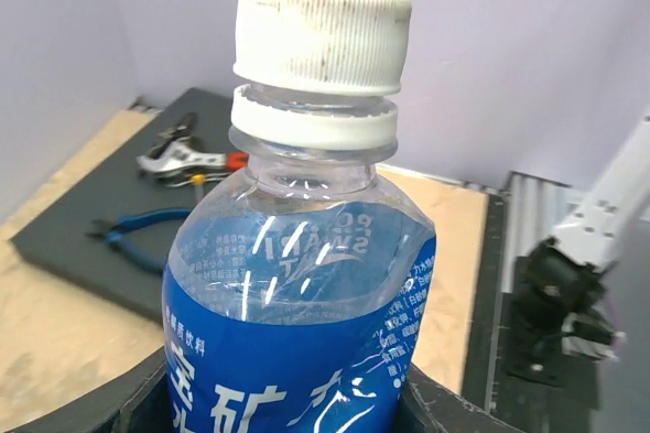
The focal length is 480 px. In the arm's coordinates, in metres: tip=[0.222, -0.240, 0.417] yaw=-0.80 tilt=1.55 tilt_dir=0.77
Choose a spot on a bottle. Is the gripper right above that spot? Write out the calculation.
Bottle: at (299, 269)
Going straight down, the gripper lands at: (286, 345)
Error right in the image ≈ 0.006 m
Error up in the image ≈ -0.024 m, after correcting for the viewing angle (in raw pixels, the point is above the landing spot)
Image right, in the arm's axes = (cos(yaw), sin(yaw)) = (cos(-0.80), sin(-0.80)) = (0.697, -0.717)
Image up, in the arm's axes = (-sin(yaw), cos(yaw)) = (0.717, 0.697)
Move = error right × image right + error up × image up = 0.006 × (0.697, -0.717) + (-0.024) × (0.717, 0.697) = (-0.013, -0.021) m
New position = tip + move = (0.222, -0.240) + (-0.013, -0.021) = (0.209, -0.261) m
Length of the move = √((-0.013)² + (-0.021)²) = 0.025 m
Lined up (within 0.02 m)? 0.025 ≥ 0.02, so no
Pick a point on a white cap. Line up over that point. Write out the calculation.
White cap: at (318, 46)
Going straight down, the gripper lands at: (286, 345)
Error right in the image ≈ 0.009 m
Error up in the image ≈ -0.003 m
Image right, in the arm's axes = (cos(yaw), sin(yaw)) = (cos(-0.80), sin(-0.80)) = (0.697, -0.717)
Image up, in the arm's axes = (-sin(yaw), cos(yaw)) = (0.717, 0.697)
Move = error right × image right + error up × image up = 0.009 × (0.697, -0.717) + (-0.003) × (0.717, 0.697) = (0.004, -0.009) m
New position = tip + move = (0.222, -0.240) + (0.004, -0.009) = (0.226, -0.249) m
Length of the move = √(0.004² + (-0.009)²) = 0.010 m
Lined up already (within 0.02 m)? 0.010 < 0.02, so yes
